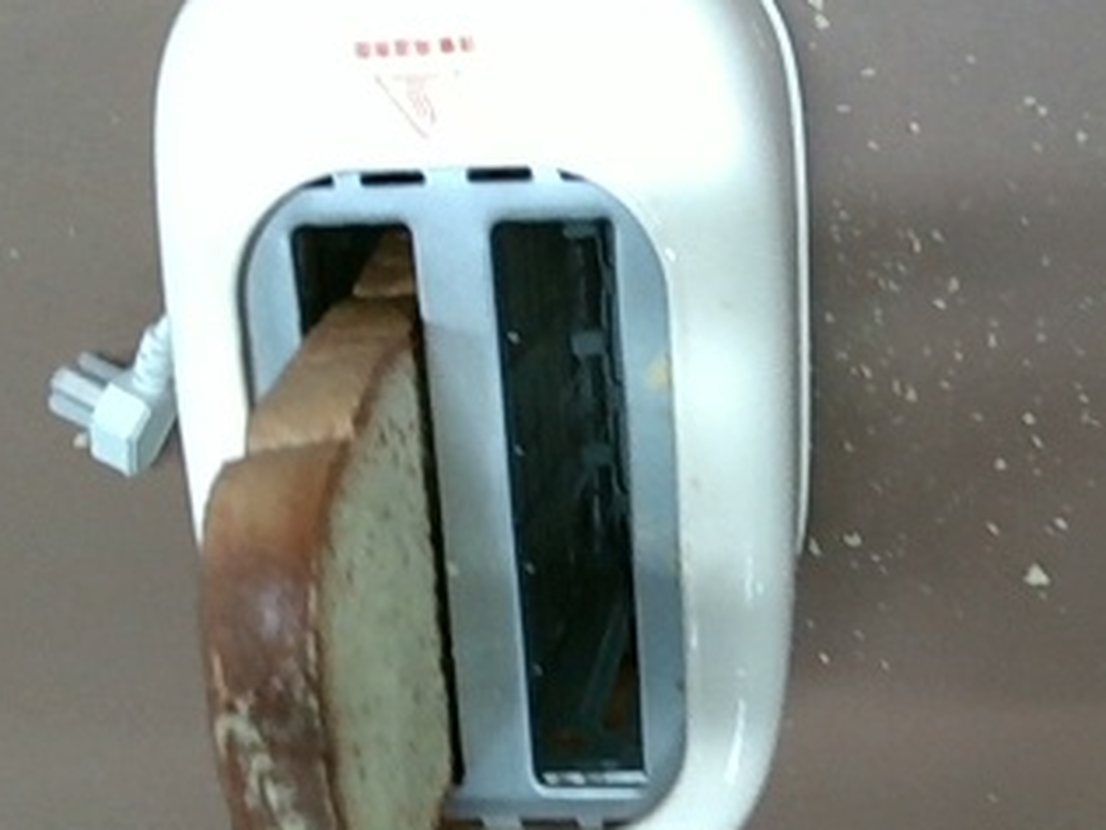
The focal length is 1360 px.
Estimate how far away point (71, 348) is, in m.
0.452
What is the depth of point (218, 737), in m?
0.218
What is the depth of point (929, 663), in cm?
46.1
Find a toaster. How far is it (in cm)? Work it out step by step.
Pixel: (537, 85)
Opposite edges: (169, 332), (806, 332)
Span in the image = 806 − 169 = 637 px
Actual span ≈ 13.3 cm
Distance from the camera = focal length × actual span / span in the image = 1360 × 13.3 / 637 = 28.4 cm
